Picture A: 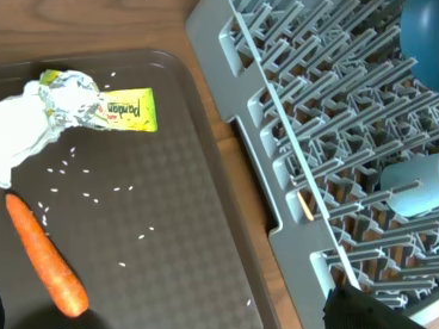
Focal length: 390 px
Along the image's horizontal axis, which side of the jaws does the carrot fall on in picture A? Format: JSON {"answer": "left"}
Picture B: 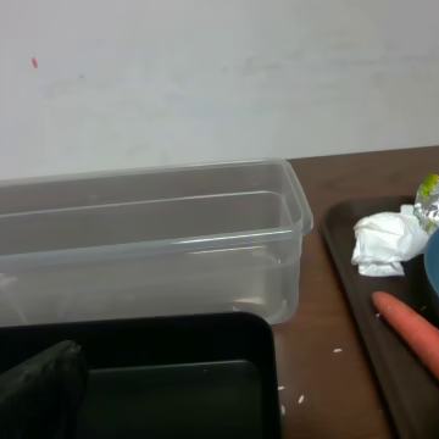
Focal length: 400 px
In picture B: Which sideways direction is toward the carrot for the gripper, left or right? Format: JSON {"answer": "right"}
